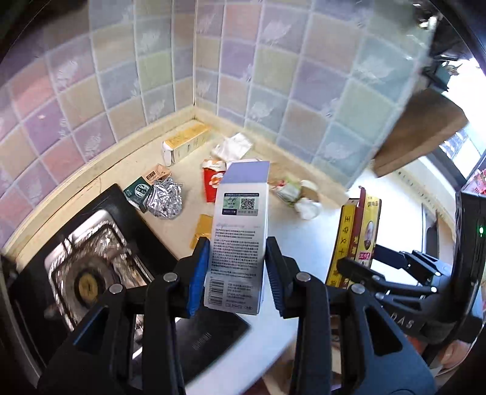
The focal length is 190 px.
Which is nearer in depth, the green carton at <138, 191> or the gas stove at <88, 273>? the gas stove
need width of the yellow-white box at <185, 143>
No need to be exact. 67 mm
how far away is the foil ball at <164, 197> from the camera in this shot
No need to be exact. 367 mm
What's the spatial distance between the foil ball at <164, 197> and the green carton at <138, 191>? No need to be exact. 67 mm
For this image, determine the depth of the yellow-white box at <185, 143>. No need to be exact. 458 mm
